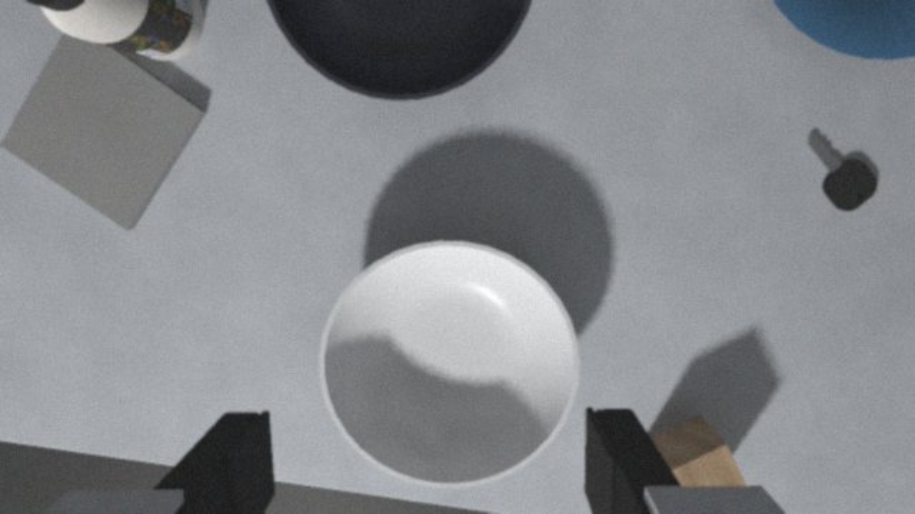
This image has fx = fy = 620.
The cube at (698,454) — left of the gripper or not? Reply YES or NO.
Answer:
NO
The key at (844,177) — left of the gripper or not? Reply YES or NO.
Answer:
NO
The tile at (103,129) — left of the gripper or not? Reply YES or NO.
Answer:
YES
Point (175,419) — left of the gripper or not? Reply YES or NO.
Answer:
YES
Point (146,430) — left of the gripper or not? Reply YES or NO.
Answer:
YES
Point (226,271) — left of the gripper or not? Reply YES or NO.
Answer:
YES
